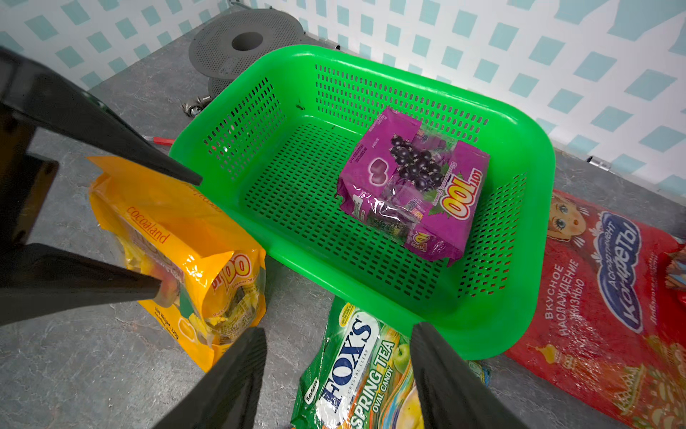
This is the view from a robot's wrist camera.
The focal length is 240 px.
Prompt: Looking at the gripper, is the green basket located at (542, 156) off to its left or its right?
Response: right

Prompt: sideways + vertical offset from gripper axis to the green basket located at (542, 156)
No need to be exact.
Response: 21 cm right and 2 cm up

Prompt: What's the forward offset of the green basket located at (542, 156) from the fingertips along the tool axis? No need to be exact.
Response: around 19 cm

